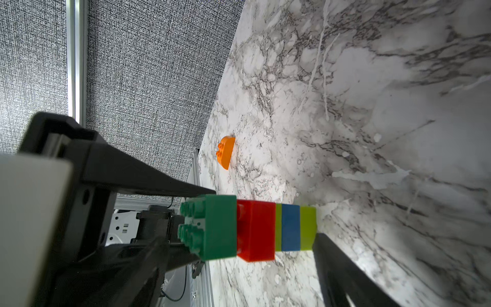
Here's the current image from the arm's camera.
**Question:** In the left-right direction, how far is the green brick at (x=212, y=226) from the fingers, in inches?
**Answer:** Left 0.7 inches.

**Question:** remaining fingertip advance to the green brick at (x=212, y=226), in inches?
**Answer:** 0.3 inches.

**Question:** Looking at the wrist camera feed, what's the up/down separation between the green brick at (x=212, y=226) and the gripper's pointing line, in inches?
**Answer:** Up 0.2 inches.

